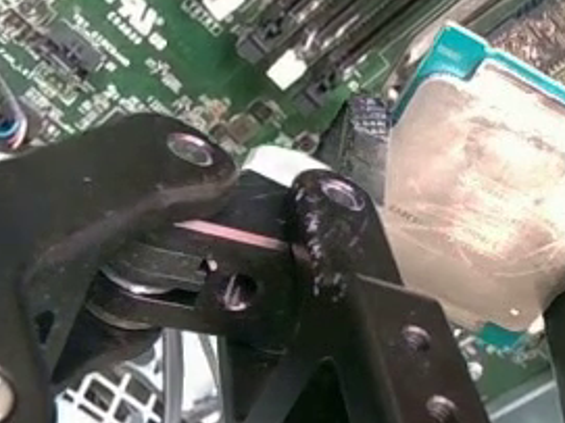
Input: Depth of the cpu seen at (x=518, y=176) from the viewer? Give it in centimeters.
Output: 13.5 centimeters.
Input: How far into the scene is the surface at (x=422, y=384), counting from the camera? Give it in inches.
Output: 3.2 inches.
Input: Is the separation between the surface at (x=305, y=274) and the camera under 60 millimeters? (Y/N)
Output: N.
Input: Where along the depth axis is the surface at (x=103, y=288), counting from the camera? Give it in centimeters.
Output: 10.9 centimeters.
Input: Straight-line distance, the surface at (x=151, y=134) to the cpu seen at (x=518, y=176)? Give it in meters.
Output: 0.061 meters.
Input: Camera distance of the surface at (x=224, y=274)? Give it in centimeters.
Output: 11.3 centimeters.
